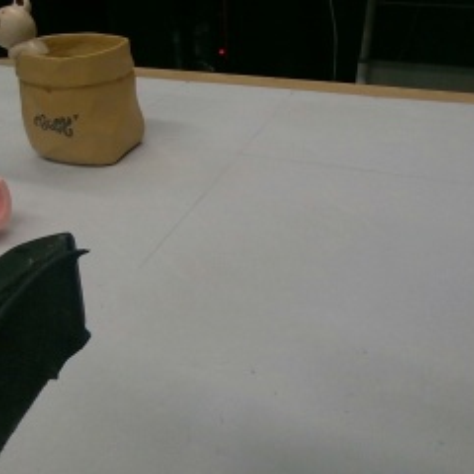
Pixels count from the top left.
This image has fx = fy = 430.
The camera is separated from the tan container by 282mm.
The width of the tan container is 76mm.
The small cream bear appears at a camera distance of 265mm.
